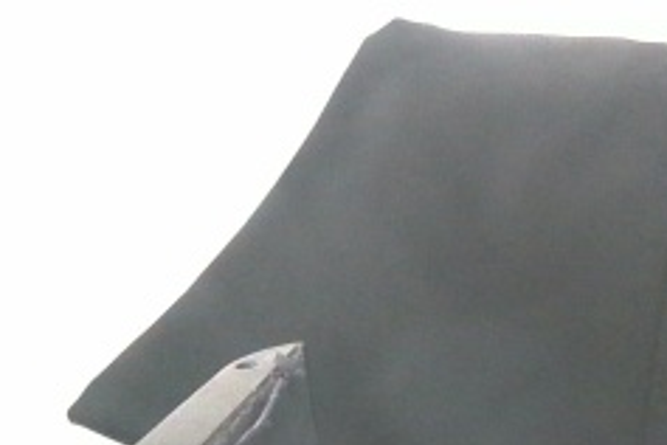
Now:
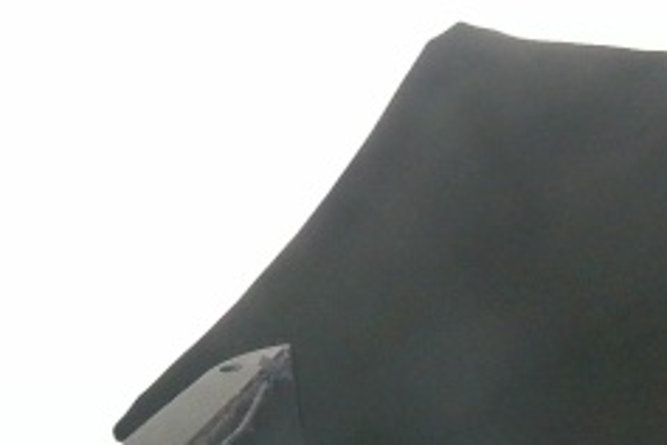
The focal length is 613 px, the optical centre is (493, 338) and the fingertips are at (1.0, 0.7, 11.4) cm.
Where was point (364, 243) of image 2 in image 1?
[311, 230]
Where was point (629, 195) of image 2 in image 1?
[560, 174]
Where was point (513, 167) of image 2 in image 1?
[450, 153]
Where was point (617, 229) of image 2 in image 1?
[550, 206]
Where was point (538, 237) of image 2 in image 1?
[476, 219]
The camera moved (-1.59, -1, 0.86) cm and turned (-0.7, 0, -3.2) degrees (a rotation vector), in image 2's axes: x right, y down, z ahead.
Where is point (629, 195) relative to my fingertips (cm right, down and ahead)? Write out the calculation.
Same point in image 1: (560, 174)
Lens distortion: small
With the camera's turn undone = (560, 174) rotated by (0.7, 0, 3.2) degrees = (570, 170)
Shift in x = 570 − 629 = -59 px
Pixels from centre = 570 − 493 = 77 px
Depth = (focal length × move right − pixels from centre × move ahead) ÷ shift = (613 × (-1.59) − 77 × 0.86) ÷ (-59) = (-974.67 − 66.22) ÷ (-59) = -1040.89 ÷ (-59) = 17.6 cm
Right of the camera = (x − centre x) × depth ÷ focal length = (629 − 493) × 17.6 ÷ 613 = 3.9 cm
Down from the camera = (y − centre y) × depth ÷ focal length = (195 − 338) × 17.6 ÷ 613 = -4.1 cm
From the fingertips = (right, down, depth) − fingertips = (3.9, -4.1, 17.6) − (1.0, 0.7, 11.4) = (2.9, -4.8, 6.2) cm
Between the fingers? no
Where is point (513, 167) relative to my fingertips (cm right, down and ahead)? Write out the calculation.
Same point in image 1: (450, 153)
Lens distortion: small
With the camera's turn undone = (450, 153) rotated by (0.7, 0, 3.2) degrees = (460, 143)
Shift in x = 460 − 513 = -53 px
Pixels from centre = 460 − 493 = -33 px
Depth = (focal length × move right − pixels from centre × move ahead) ÷ shift = (613 × (-1.59) − (-33) × 0.86) ÷ (-53) = (-974.67 − (-28.38)) ÷ (-53) = -946.29 ÷ (-53) = 17.9 cm
Right of the camera = (x − centre x) × depth ÷ focal length = (513 − 493) × 17.9 ÷ 613 = 0.6 cm
Down from the camera = (y − centre y) × depth ÷ focal length = (167 − 338) × 17.9 ÷ 613 = -5.0 cm
From the fingertips = (right, down, depth) − fingertips = (0.6, -5.0, 17.9) − (1.0, 0.7, 11.4) = (-0.4, -5.7, 6.5) cm
Between the fingers? no
